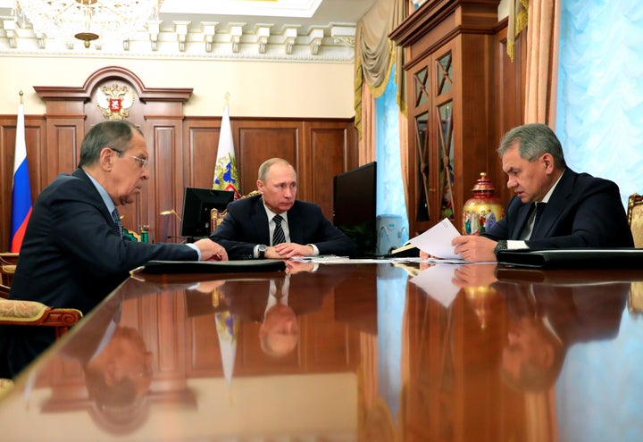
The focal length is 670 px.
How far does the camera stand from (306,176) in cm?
879

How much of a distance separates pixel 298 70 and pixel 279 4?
1.03 m

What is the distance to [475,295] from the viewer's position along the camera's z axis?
1.04m

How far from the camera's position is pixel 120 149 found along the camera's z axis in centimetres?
264

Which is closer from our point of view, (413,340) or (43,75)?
(413,340)

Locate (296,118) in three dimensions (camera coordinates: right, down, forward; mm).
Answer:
(-331, -1335, 8703)

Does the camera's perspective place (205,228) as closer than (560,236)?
No

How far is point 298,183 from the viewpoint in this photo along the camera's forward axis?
8.77m

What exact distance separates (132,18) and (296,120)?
9.88 feet

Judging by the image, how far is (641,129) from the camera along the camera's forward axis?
343 centimetres

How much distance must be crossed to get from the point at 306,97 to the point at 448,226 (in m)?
6.62

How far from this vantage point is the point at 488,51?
471 centimetres

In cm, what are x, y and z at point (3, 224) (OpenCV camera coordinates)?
(-387, 4, 815)

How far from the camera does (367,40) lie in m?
7.75

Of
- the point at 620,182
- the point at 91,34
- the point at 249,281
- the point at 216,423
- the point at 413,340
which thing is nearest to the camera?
the point at 216,423

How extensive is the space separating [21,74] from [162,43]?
1739 millimetres

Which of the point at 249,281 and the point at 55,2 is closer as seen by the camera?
the point at 249,281

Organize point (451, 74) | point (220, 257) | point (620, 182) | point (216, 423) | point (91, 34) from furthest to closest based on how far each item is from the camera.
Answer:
point (91, 34) > point (451, 74) > point (620, 182) > point (220, 257) > point (216, 423)

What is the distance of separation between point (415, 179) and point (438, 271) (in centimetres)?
374

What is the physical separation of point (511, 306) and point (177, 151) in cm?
797

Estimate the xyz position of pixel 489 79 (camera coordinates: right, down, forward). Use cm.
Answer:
(118, -100, 470)

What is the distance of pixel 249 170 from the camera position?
341 inches

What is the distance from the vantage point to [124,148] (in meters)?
2.65
